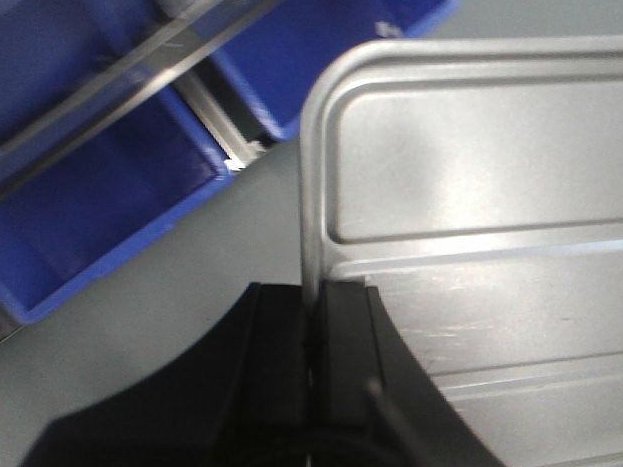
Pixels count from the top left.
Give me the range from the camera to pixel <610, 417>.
Roughly 16.5 centimeters

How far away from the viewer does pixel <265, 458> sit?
Roughly 7.3 centimeters

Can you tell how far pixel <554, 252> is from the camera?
Roughly 14.1 centimeters

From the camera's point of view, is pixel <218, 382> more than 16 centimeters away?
No

